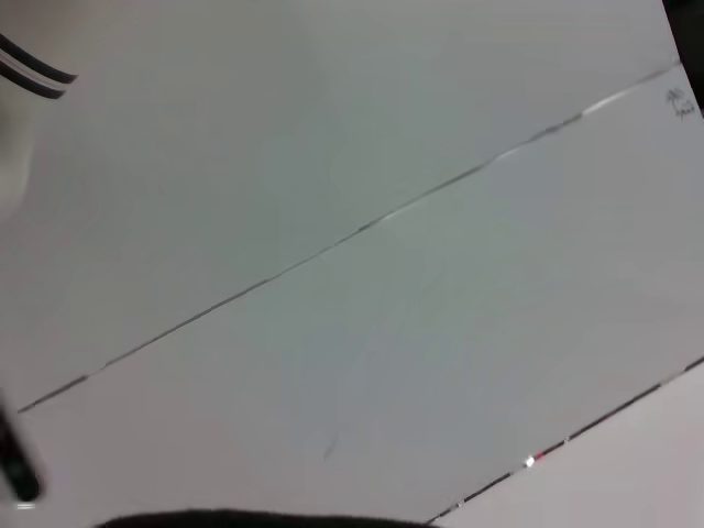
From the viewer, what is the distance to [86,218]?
2.725 ft

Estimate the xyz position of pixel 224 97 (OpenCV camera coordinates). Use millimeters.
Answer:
(-169, -211, 837)

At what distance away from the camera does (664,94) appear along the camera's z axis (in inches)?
36.04

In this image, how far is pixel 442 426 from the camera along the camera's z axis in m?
0.943

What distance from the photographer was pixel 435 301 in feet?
3.005

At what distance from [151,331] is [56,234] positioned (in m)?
0.165

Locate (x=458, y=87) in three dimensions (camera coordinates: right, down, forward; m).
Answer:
(0.129, -0.234, 0.877)

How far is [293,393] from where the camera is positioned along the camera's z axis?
90.6 cm

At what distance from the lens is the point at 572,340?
948 millimetres

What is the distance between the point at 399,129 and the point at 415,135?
0.022 m

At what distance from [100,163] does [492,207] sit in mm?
508

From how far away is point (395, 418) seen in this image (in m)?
0.933

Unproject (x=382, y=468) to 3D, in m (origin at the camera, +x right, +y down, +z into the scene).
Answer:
(0.032, 0.285, 0.940)

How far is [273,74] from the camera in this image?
84.2 centimetres

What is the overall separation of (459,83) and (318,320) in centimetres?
36.5

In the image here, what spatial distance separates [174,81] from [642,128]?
2.045 ft

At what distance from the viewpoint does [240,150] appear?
849 millimetres

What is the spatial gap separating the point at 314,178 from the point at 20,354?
0.430 meters
